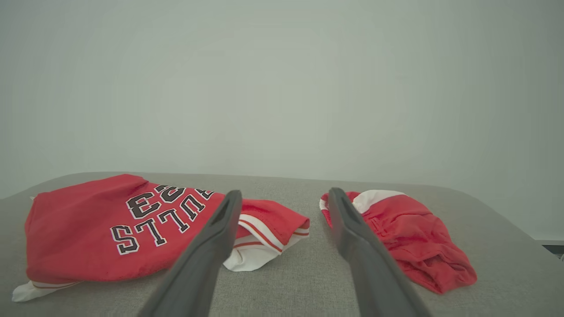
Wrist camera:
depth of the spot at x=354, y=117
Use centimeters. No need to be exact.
63 cm
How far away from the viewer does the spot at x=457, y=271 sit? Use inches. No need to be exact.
10 in
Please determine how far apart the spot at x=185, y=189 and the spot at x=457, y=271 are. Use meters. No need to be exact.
0.39 m
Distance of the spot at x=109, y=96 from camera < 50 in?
yes
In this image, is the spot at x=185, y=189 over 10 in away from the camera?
yes
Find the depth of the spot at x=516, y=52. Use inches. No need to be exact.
21 in
